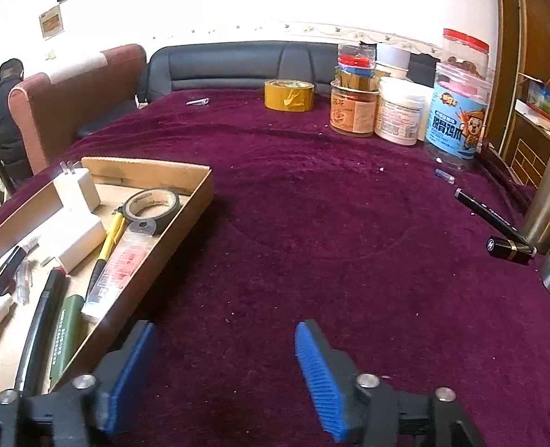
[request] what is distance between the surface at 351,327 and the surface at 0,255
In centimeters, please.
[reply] 36
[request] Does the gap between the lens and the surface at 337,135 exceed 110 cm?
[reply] no
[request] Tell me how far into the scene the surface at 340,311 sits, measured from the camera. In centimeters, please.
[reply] 20
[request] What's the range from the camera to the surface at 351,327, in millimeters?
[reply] 189
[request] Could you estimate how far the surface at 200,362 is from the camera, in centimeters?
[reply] 16
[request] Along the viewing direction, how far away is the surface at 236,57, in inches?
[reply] 53
